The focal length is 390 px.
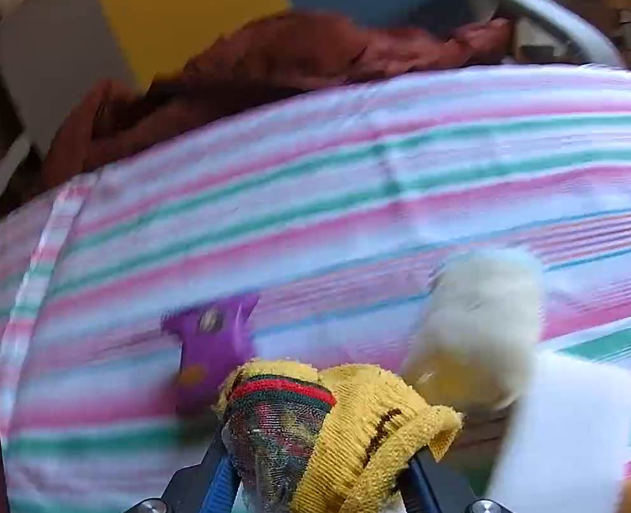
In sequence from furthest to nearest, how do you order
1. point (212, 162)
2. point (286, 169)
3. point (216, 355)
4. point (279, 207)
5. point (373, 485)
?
point (212, 162), point (286, 169), point (279, 207), point (216, 355), point (373, 485)

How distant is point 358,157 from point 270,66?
0.756 ft

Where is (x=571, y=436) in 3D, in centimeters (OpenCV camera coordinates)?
(10.0, 6.4, 11.5)

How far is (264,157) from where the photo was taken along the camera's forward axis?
0.31 metres

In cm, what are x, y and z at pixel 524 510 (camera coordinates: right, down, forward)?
(7.7, 8.7, 10.5)

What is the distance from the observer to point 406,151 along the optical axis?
271 millimetres

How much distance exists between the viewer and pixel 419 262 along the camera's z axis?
210 mm

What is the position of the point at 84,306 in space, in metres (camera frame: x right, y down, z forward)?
(-0.177, 0.031, 0.262)

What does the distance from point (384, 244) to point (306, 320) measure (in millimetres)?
63

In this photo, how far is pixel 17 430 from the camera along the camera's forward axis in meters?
0.21

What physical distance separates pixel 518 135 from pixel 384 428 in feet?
0.82

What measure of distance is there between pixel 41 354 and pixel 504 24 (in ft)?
2.11

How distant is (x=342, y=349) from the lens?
0.19m

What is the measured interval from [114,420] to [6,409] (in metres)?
0.14

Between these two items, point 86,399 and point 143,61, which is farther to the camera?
point 143,61

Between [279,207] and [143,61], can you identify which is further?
[143,61]

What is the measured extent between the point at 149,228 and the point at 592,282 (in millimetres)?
307

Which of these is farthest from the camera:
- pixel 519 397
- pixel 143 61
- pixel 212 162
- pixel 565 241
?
pixel 143 61

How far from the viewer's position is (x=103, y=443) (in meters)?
0.19

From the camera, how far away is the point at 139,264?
0.27 metres

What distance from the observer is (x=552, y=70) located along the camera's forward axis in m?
0.31

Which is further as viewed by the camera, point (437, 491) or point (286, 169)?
point (286, 169)

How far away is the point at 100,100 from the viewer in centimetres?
50.4
